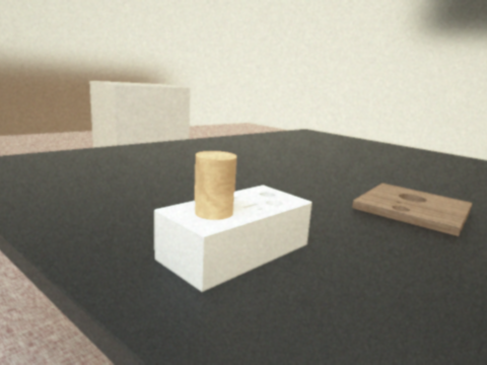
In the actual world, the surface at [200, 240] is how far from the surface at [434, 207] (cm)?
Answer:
Approx. 48 cm
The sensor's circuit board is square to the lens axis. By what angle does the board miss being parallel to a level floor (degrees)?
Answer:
Approx. 74°
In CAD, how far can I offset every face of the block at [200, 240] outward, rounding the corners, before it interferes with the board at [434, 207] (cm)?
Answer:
Approx. 20 cm
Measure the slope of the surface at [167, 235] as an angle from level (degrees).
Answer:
Approx. 90°
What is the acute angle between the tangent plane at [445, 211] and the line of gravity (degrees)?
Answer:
Approx. 90°
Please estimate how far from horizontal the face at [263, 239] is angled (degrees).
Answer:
Approx. 90°
